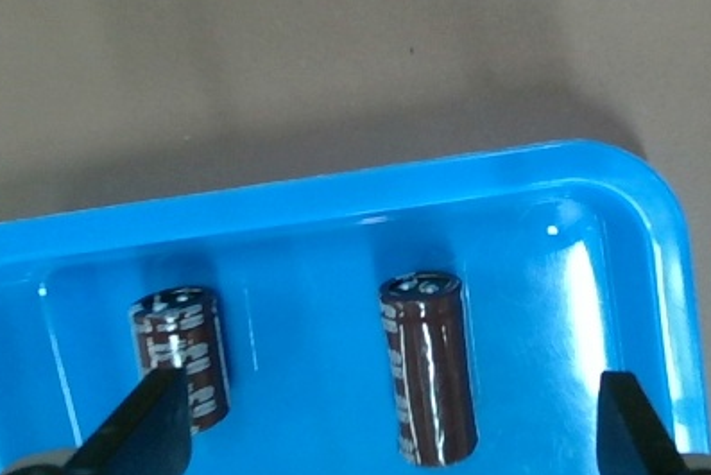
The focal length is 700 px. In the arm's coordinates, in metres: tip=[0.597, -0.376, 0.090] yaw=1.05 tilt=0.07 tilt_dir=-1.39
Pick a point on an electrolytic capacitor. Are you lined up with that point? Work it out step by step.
Electrolytic capacitor: pixel (428, 366)
Going straight down, the gripper lands at: (417, 306)
Gap right in the image ≈ 0.003 m
Gap up in the image ≈ -0.021 m
Image right, in the arm's axes = (cos(yaw), sin(yaw)) = (cos(1.05), sin(1.05)) = (0.498, 0.867)
Image up, in the arm's axes = (-sin(yaw), cos(yaw)) = (-0.867, 0.498)
Move = gap right * image right + gap up * image up = 0.003 * (0.498, 0.867) + (-0.021) * (-0.867, 0.498) = (0.020, -0.008) m
Target = tip + move = (0.597, -0.376) + (0.020, -0.008) = (0.617, -0.384) m
Length of the move = sqrt(0.020^2 + (-0.008)^2) = 0.022 m
Lined up (within 0.02 m)? 0.022 >= 0.02, so no
